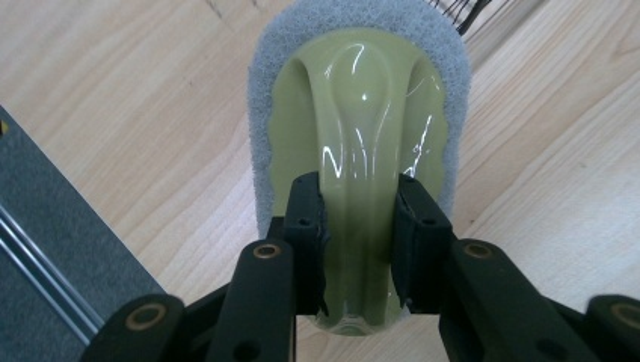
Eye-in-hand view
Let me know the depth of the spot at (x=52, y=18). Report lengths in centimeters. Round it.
22 cm
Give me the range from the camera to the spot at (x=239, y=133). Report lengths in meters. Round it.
0.20 m
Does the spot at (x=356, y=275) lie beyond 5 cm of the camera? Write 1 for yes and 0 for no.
1
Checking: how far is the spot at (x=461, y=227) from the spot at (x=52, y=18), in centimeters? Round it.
30 cm
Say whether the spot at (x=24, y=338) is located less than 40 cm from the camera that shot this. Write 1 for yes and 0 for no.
0
